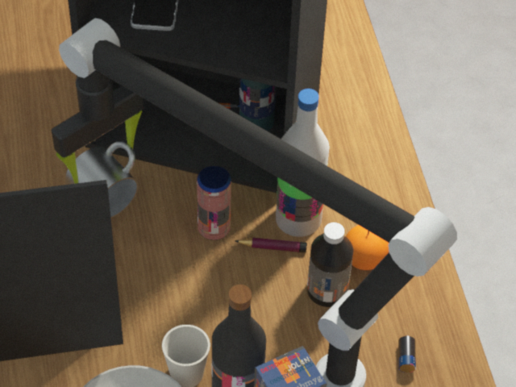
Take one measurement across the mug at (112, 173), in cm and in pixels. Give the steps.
Real size ≈ 10.6 cm
Endpoints: (90, 148), (134, 197)
Apparent size = √((134 - 90)² + (197 - 148)²) = 66 px
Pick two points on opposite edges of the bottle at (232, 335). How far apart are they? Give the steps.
Real size ≈ 7.3 cm
Endpoints: (212, 335), (265, 335)
Apparent size = 265 - 212 = 53 px
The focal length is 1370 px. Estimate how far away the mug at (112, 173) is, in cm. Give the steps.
Depth = focal length × real size / apparent size = 1370 × 10.6 / 66 = 220.0 cm
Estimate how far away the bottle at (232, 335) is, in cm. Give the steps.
Depth = focal length × real size / apparent size = 1370 × 7.3 / 53 = 188.7 cm
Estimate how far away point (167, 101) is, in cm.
183.3
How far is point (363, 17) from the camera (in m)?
2.540
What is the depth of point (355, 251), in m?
2.149
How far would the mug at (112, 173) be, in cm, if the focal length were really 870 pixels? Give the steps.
Depth = focal length × real size / apparent size = 870 × 10.6 / 66 = 139.7 cm
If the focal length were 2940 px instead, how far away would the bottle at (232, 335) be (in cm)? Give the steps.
Depth = focal length × real size / apparent size = 2940 × 7.3 / 53 = 404.9 cm
